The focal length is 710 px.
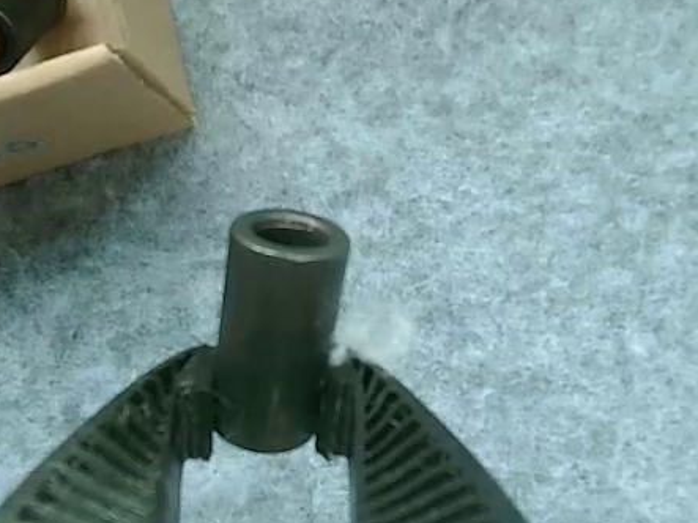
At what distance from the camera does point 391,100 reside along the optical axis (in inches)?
7.26

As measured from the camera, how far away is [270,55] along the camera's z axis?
190mm

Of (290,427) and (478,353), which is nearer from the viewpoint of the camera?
(290,427)

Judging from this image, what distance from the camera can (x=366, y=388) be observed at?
117mm

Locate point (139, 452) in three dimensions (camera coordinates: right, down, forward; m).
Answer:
(-0.029, 0.026, 0.098)

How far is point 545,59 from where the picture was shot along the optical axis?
0.592ft

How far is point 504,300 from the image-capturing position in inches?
6.97

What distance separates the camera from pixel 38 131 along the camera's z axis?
0.539 feet

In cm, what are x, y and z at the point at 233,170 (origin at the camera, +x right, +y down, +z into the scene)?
(-3.1, -2.4, 18.9)

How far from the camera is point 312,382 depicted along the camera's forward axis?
0.118 metres

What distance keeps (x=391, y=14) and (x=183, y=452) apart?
129mm

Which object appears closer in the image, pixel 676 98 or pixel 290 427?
pixel 290 427

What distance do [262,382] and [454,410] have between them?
0.245 feet

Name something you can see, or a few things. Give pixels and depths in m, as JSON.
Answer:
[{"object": "upright sleeve", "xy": [282, 326], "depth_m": 0.112}]

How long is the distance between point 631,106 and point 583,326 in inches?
2.18

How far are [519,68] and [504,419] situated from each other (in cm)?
8.7

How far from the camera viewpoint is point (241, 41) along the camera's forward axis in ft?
0.627

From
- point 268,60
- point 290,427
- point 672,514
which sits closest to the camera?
point 290,427
